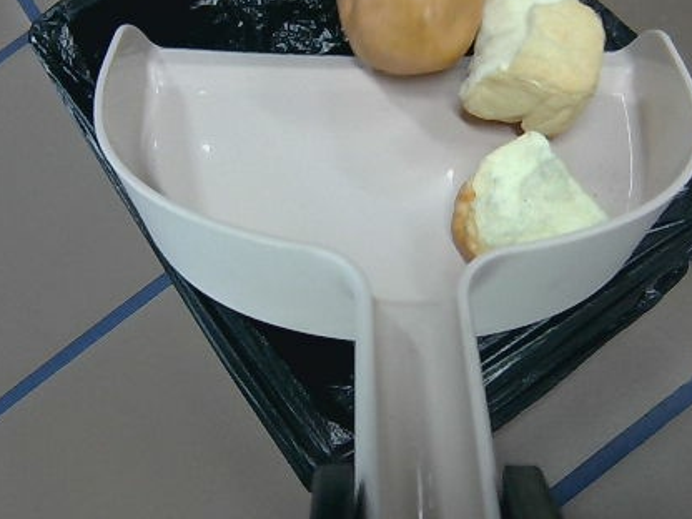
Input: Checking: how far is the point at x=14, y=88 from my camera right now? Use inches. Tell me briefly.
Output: The distance between the lens and the point at x=14, y=88 is 22.3 inches.
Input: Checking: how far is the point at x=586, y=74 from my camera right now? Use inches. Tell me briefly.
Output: The distance between the lens and the point at x=586, y=74 is 10.9 inches.
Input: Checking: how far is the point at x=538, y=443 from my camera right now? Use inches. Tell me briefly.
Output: The distance between the lens and the point at x=538, y=443 is 15.9 inches.
